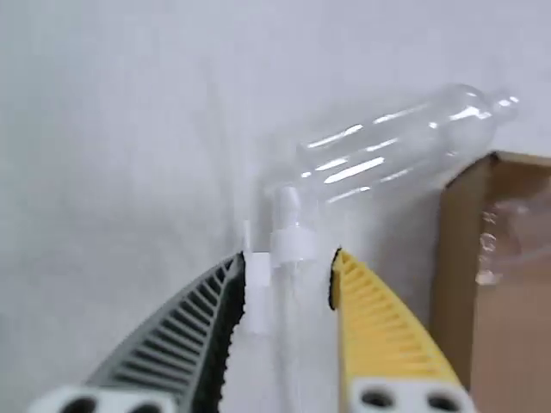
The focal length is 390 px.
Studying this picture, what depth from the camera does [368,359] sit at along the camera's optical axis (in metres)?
0.09

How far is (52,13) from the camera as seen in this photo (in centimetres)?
24.4

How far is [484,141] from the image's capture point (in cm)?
22.2

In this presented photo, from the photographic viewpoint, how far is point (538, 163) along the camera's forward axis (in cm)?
16.4

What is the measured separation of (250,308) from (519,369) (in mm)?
134

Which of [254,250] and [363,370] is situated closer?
[363,370]

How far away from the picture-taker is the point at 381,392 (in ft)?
0.26

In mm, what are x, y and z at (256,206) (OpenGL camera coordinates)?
(-10, 1, -210)

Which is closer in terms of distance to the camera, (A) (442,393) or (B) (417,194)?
(A) (442,393)

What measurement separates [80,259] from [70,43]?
0.440 ft

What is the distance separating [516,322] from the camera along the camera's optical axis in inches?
7.63

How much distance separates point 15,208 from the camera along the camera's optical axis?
21.0 cm

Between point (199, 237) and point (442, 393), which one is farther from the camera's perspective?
point (199, 237)

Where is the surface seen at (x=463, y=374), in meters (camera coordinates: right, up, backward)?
(0.069, -0.062, -0.144)

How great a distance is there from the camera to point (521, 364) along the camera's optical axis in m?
0.19

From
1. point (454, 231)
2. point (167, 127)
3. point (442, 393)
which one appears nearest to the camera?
point (442, 393)

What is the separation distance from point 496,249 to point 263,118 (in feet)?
0.47

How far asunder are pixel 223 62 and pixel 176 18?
4.4 centimetres

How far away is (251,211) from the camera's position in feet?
0.69

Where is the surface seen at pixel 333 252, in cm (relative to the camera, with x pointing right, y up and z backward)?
(3.0, -2.4, -20.4)

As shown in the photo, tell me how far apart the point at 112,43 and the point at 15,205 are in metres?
0.11

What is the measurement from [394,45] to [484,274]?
14.4 cm

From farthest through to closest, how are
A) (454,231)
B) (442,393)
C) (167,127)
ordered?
(167,127) > (454,231) > (442,393)
